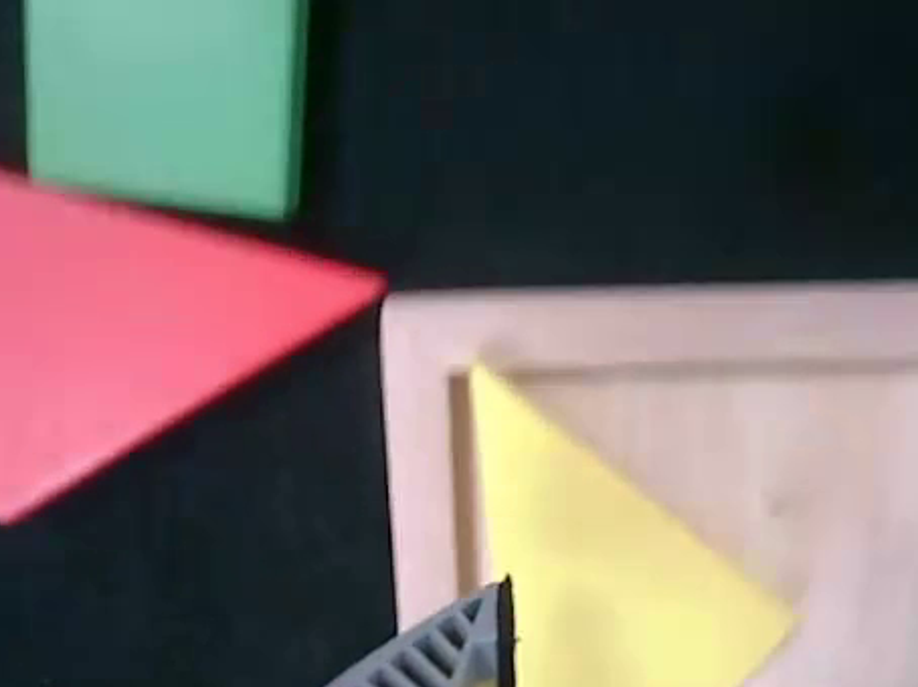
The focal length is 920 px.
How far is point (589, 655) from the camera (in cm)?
14.8
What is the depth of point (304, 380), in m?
0.140
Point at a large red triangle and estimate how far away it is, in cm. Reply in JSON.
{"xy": [120, 336], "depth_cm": 13.6}
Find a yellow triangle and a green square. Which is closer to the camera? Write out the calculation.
Yellow triangle: pixel (613, 617), depth ≈ 14.7 cm
Green square: pixel (168, 104), depth ≈ 12.6 cm
Comparison: 12.6 < 14.7
Closer: green square
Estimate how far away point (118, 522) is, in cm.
14.4
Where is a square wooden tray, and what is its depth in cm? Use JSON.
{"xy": [783, 324], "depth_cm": 13.8}
